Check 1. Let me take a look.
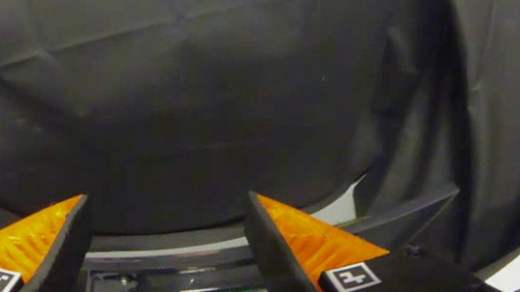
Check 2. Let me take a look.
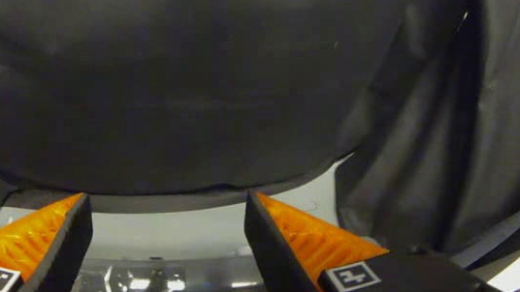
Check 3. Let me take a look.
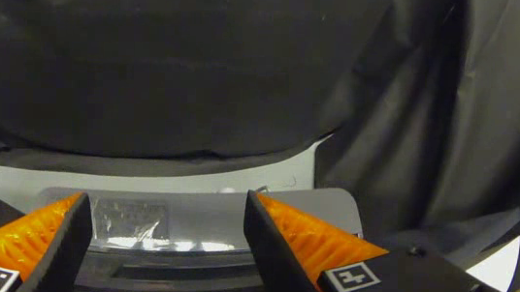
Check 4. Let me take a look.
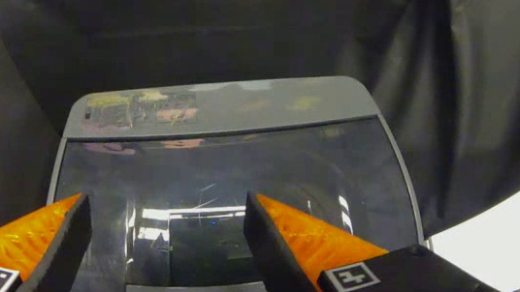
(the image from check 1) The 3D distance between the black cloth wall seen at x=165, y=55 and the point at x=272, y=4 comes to 26 centimeters.
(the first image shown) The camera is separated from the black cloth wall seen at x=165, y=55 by 61 centimeters.
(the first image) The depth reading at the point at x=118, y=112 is 68 centimeters.
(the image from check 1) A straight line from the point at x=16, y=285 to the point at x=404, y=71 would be 101 centimeters long.
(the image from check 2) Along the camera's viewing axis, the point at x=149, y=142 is 78 centimeters out.
